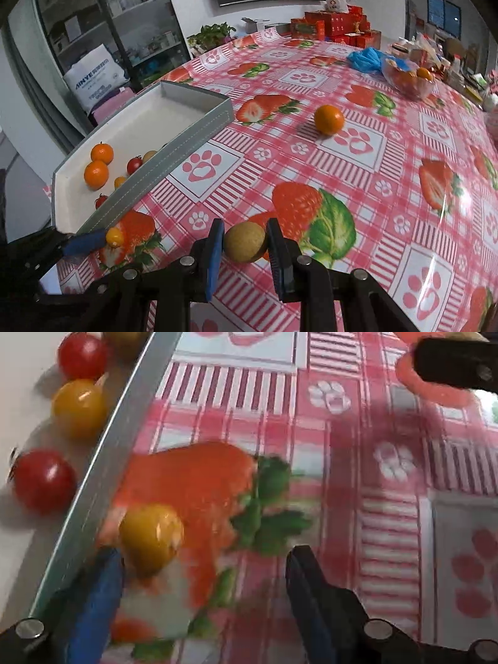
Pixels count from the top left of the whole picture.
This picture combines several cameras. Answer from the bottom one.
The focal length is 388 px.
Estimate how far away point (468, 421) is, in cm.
15.7
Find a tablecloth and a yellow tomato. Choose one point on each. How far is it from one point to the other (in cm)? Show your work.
Tablecloth: at (389, 503), depth ~ 13.8 cm
Yellow tomato: at (78, 408), depth ~ 14.1 cm
Offset in the image plane ~ 12.5 cm
Depth offset = 14.1 - 13.8 = 0.3 cm
Straight-line distance = sqrt(offset in the image plane**2 + depth offset**2) = sqrt(12.5**2 + 0.3**2) = 12.5 cm
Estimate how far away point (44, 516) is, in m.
0.135
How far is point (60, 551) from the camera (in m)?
0.098
